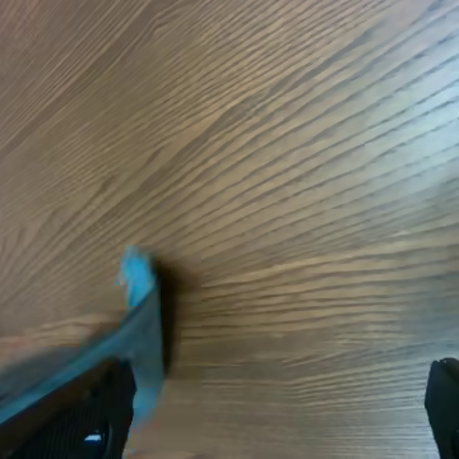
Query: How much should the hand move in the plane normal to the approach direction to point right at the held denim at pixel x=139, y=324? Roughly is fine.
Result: It's 131mm to the left and 169mm down in the gripper's frame.
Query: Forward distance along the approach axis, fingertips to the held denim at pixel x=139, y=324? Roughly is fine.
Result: 239mm from the fingertips.
